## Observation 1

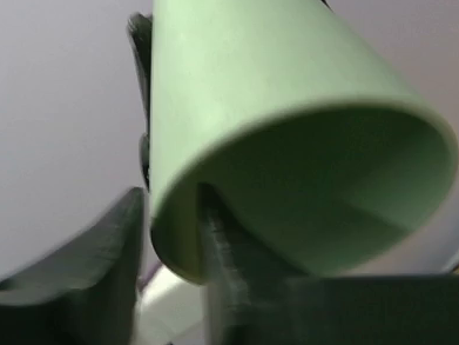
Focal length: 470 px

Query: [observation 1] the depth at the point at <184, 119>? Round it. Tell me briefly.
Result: Depth: 0.12m.
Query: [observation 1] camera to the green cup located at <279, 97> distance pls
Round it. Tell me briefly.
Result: The camera is 0.10m from the green cup located at <279, 97>.
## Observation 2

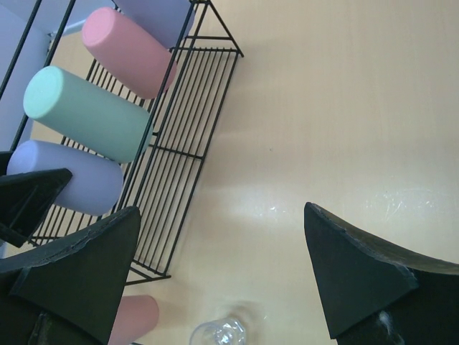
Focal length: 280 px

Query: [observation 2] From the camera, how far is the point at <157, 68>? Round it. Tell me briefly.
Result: I'd say 0.36m.
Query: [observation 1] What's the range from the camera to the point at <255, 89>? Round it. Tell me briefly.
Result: Around 0.11m.
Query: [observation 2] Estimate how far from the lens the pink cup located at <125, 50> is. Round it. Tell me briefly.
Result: Close to 0.33m.
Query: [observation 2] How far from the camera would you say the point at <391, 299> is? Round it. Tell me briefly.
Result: Close to 0.07m.
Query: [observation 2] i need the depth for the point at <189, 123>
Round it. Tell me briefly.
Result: Somewhere near 0.54m.
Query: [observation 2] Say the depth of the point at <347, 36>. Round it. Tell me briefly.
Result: Close to 0.46m.
